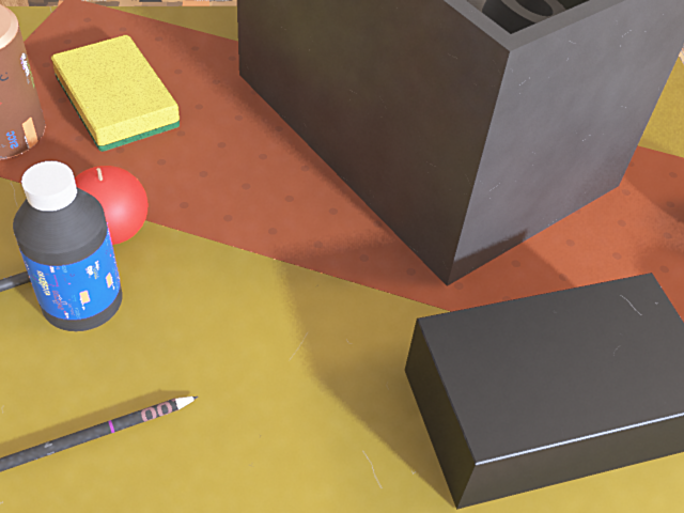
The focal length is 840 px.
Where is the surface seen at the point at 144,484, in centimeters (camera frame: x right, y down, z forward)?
(-12.4, 14.4, 52.9)

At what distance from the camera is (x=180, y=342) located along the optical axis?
59.8 cm

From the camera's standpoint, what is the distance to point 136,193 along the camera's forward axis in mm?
624

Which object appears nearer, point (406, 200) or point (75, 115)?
point (406, 200)

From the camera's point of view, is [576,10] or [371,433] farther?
[371,433]

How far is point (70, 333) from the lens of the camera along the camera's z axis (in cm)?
59.6

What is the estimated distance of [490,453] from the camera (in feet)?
1.595

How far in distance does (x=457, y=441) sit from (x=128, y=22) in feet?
1.799

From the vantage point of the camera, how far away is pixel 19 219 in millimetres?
536

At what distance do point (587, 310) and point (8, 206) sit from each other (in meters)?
0.449

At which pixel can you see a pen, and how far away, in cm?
(76,438), 53.7 cm

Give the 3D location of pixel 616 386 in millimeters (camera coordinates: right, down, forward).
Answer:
(171, 81, 521)

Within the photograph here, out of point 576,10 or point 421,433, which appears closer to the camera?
point 576,10

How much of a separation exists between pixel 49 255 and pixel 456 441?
28.0 centimetres

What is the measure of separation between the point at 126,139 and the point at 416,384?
333 millimetres

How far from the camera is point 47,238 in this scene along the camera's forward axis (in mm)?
528

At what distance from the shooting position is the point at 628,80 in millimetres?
599

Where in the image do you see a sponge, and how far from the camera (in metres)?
[115, 92], 0.726 metres

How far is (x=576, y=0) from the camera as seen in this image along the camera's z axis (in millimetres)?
665
